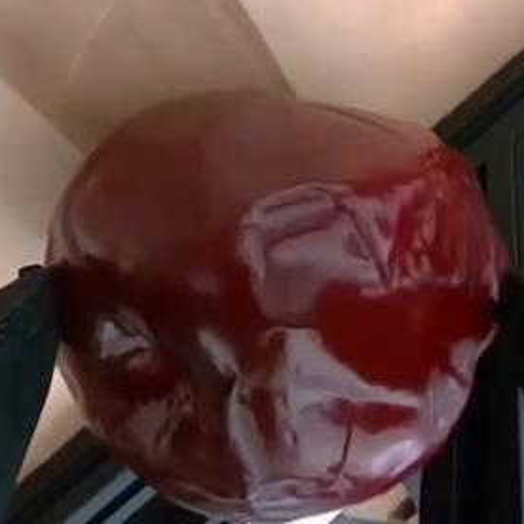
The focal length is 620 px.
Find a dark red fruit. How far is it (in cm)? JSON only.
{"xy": [274, 297], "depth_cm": 8.6}
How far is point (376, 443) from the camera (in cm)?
9.1
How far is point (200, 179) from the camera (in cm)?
9.2
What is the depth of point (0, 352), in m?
0.081
